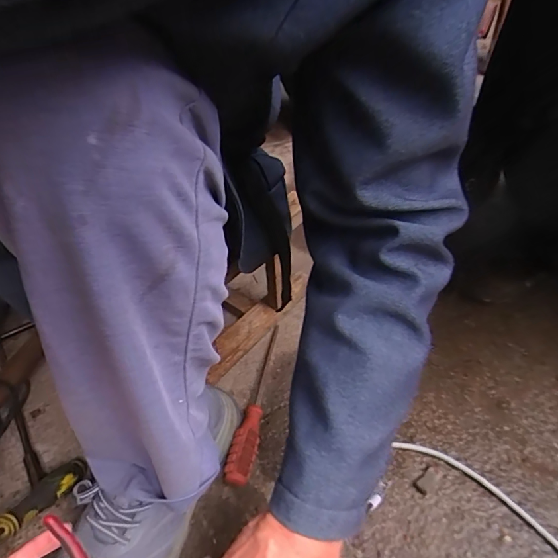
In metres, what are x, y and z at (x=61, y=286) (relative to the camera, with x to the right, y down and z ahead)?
(-0.098, 0.003, 0.183)

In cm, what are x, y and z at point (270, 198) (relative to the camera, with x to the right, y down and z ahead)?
(-0.9, -8.4, 42.7)

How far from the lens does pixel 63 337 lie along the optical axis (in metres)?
0.204

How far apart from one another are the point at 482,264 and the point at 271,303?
38.4 centimetres

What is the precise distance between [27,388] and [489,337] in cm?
67.4

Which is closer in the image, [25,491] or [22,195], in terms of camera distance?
[22,195]

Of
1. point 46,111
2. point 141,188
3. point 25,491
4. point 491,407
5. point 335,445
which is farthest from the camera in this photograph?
point 491,407

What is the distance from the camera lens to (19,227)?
16.6cm

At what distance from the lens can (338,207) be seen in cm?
27.5

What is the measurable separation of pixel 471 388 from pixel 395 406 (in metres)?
0.324

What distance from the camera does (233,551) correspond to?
27.8 cm

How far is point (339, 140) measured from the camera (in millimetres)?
241

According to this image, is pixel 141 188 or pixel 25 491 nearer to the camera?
pixel 141 188

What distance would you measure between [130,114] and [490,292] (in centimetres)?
62.8

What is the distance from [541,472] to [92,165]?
55.2cm

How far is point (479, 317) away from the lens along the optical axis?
2.080 feet

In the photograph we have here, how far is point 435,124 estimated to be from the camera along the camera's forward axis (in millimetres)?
224

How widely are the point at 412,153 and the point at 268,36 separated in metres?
0.105

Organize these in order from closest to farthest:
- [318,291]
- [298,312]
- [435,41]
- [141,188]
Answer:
[141,188] < [435,41] < [318,291] < [298,312]

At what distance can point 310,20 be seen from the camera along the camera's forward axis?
0.551ft

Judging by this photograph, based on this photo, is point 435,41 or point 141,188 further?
point 435,41

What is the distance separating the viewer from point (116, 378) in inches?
8.72

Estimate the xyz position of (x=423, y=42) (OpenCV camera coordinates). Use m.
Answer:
(0.069, -0.113, 0.194)
